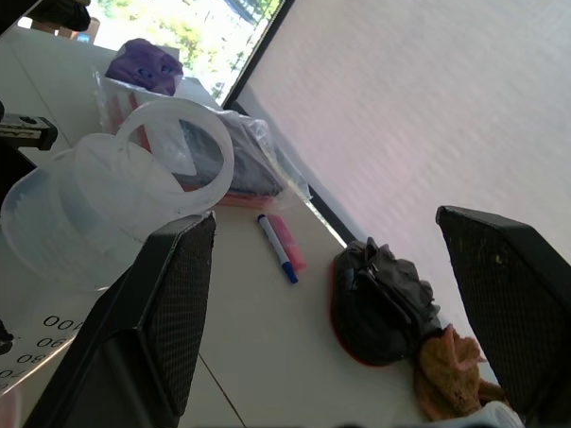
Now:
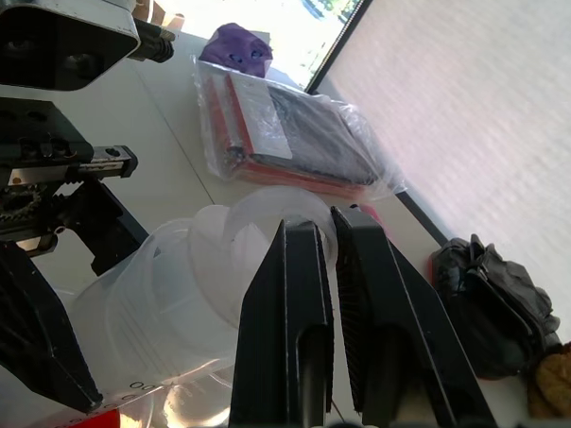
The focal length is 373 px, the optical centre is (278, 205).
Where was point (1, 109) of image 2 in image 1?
out of view
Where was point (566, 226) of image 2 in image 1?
hidden
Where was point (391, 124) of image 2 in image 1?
[306, 132]
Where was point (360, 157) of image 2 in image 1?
[266, 169]
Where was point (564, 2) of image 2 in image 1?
[442, 29]
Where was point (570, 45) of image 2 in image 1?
[448, 67]
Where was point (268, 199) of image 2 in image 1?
moved
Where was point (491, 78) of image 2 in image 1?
[388, 93]
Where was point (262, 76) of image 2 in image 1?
[172, 91]
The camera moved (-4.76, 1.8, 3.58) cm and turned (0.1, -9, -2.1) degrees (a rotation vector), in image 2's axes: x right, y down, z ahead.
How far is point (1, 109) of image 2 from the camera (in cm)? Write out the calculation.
In image 1: out of view, so can't triangulate
Depth by eye ≈ 12.3 cm
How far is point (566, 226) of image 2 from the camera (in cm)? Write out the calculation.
In image 1: hidden, so can't triangulate
Depth by eye ≈ 66.2 cm
